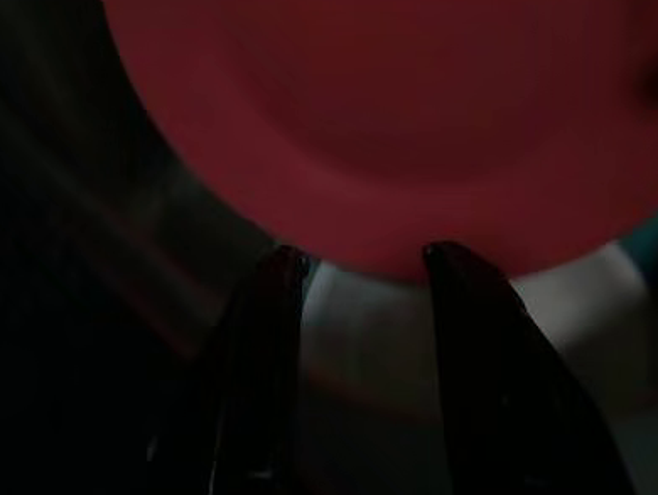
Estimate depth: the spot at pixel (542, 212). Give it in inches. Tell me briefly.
It's about 9.0 inches away.
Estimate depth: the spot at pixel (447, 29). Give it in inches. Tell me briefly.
It's about 8.2 inches away.
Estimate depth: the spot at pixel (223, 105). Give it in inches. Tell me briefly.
It's about 8.8 inches away.
